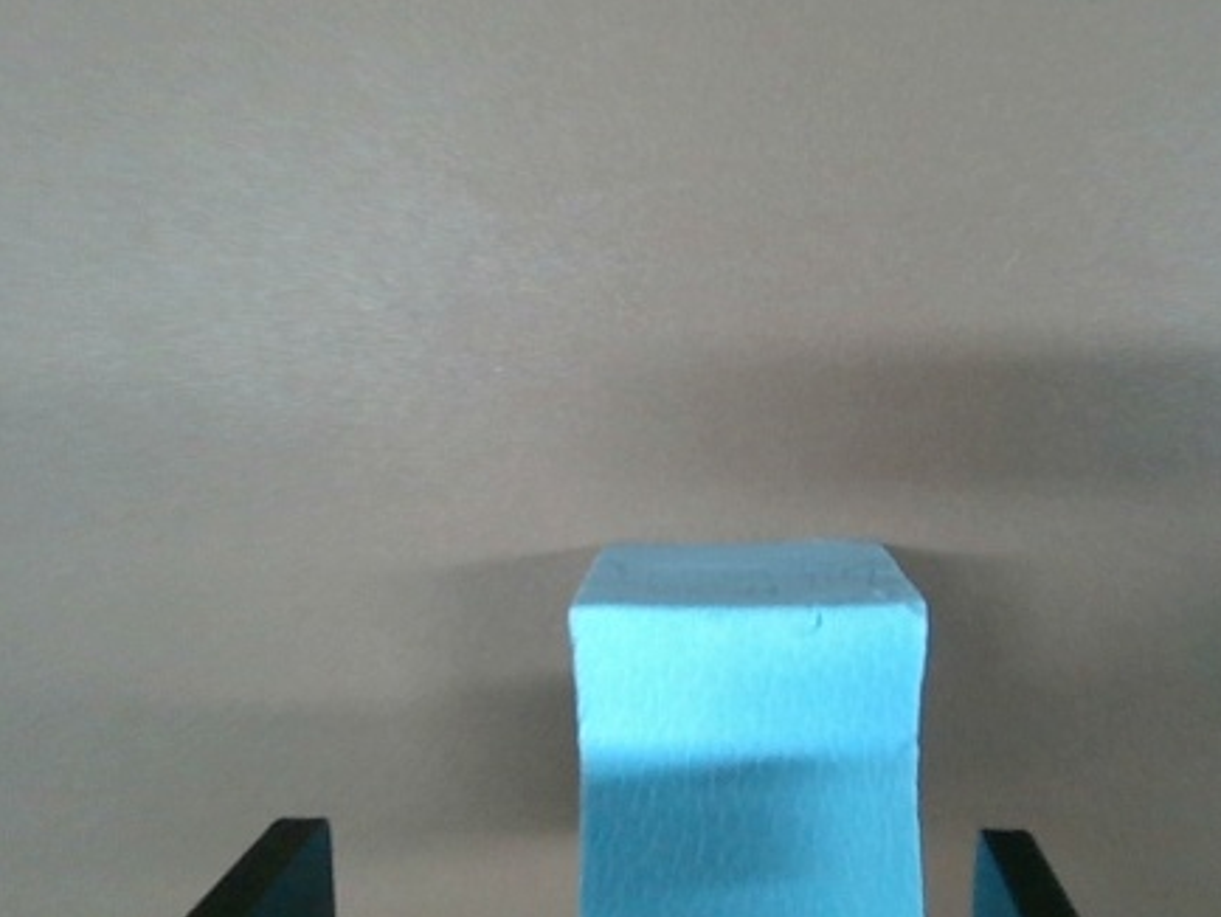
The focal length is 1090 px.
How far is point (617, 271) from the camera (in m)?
0.22
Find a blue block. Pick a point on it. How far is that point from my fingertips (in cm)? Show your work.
Where the fingertips would meet: pixel (654, 894), depth: about 16.4 cm
Blue block: pixel (749, 673), depth: about 16.7 cm
Forward = object depth - fingertip depth = 16.7 - 16.4 = 0.3 cm
Right of the fingertips: about 1.4 cm
Down from the fingertips: about -3.3 cm
Total distance = sqrt(forward^2 + right^2 + down^2) = sqrt(0.3^2 + 1.4^2 + (-3.3)^2) = 3.6 cm
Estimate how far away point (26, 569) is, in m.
0.23
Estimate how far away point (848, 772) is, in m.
0.17
